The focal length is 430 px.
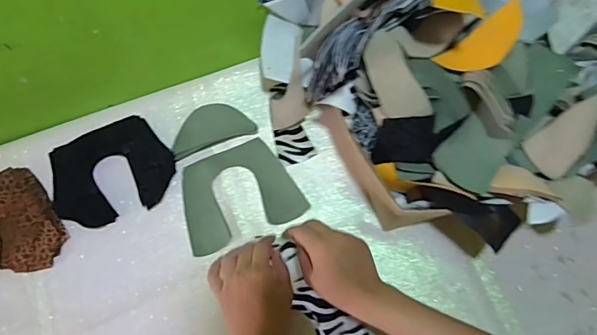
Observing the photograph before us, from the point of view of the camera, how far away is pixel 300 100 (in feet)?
1.85

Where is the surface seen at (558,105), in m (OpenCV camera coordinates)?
(0.290, -0.069, 0.481)

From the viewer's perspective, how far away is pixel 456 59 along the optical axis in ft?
1.59

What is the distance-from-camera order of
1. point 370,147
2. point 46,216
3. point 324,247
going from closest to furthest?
point 324,247 < point 370,147 < point 46,216

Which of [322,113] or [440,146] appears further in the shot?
[322,113]

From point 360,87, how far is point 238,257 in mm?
236

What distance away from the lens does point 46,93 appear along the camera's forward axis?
22.37 inches

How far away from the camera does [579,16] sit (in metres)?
0.54

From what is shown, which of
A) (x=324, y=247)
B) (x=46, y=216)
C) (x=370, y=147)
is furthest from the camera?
(x=46, y=216)

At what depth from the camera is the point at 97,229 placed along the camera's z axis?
1.880ft

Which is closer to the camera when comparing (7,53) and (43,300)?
(7,53)

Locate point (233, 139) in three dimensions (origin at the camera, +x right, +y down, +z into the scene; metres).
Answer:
(-0.092, -0.040, 0.609)

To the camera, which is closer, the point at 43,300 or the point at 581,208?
the point at 581,208

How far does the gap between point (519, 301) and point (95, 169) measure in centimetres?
58.4

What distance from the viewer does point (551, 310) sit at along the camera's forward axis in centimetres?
53.7

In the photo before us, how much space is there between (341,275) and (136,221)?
0.968 ft

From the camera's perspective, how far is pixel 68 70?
21.25 inches

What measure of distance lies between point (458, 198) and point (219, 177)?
30.9 cm

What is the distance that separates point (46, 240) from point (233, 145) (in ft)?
0.89

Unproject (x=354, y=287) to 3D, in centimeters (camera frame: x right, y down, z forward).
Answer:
(5.7, 12.2, 43.8)

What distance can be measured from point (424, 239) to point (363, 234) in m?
0.08

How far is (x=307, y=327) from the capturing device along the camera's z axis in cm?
53.2

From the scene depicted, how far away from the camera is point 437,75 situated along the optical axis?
19.07 inches
